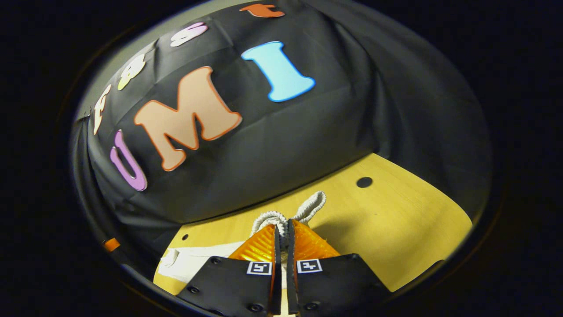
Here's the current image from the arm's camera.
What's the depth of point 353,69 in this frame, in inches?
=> Maybe 14.8 inches.
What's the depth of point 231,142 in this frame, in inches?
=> Maybe 18.5 inches.
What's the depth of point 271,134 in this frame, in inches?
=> Maybe 18.4 inches.
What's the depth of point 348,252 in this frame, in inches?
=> Maybe 8.7 inches.
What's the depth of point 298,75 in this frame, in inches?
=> Maybe 15.5 inches.
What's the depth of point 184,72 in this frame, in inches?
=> Maybe 13.2 inches.
